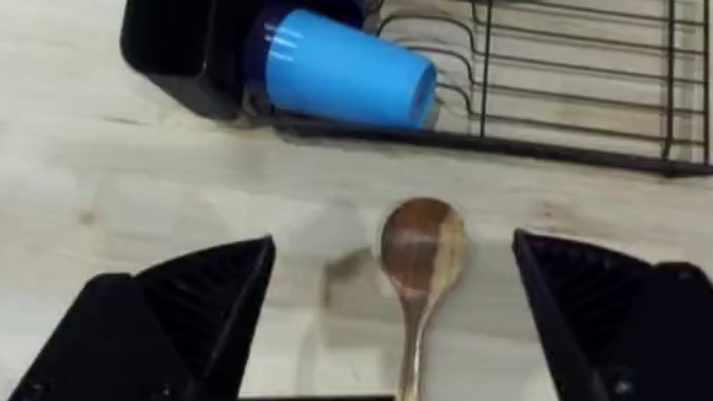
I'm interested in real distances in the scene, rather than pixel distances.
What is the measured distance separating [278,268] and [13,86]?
10.74 inches

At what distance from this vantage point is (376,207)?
0.446 metres

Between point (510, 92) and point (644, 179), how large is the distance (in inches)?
5.44

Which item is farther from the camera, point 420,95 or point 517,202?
point 517,202

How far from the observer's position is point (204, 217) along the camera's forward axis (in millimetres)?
447

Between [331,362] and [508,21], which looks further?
[508,21]

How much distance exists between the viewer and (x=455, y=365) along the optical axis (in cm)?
42.6

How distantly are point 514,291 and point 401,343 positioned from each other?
0.338 ft

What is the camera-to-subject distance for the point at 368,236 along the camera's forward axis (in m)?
0.443

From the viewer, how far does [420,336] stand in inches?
16.64

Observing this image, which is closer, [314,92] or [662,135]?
[314,92]

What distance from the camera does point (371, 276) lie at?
43.7cm

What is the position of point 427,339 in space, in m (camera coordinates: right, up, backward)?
(0.058, -0.113, -0.429)

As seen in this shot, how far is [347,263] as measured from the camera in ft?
1.441

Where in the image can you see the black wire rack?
[599, 76]

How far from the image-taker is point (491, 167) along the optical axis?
45.1 cm

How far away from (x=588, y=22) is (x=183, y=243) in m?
0.406

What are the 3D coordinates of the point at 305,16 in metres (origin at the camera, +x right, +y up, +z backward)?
(-0.035, 0.128, -0.372)
